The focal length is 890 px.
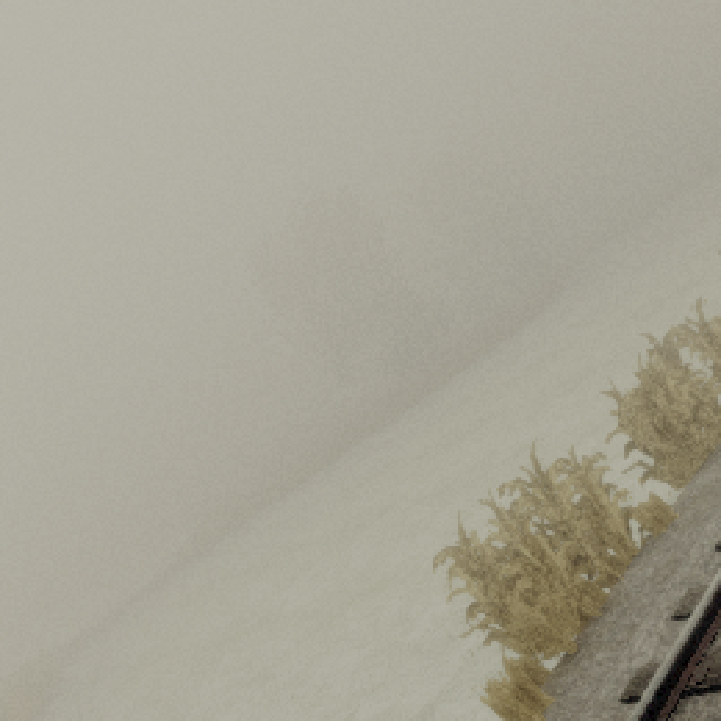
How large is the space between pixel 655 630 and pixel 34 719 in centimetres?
2645

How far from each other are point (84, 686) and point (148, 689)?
7.71m

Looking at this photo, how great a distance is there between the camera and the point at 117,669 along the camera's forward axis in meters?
27.2

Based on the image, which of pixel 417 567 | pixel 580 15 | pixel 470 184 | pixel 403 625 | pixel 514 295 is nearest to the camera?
pixel 403 625

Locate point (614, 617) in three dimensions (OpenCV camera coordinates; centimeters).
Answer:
(235, 240, 784)

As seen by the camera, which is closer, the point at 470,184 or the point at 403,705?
the point at 403,705

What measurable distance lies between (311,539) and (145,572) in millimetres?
30772

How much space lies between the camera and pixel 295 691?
14.2 m

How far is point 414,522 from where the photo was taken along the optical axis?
21008 millimetres

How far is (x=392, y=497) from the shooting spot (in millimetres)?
26201

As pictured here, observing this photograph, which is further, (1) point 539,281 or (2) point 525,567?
(1) point 539,281

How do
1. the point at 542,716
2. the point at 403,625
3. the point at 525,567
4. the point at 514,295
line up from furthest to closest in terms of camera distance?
1. the point at 514,295
2. the point at 403,625
3. the point at 525,567
4. the point at 542,716

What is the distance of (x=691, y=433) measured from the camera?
10866 millimetres

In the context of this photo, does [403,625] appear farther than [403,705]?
Yes

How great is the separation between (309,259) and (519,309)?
12698 millimetres
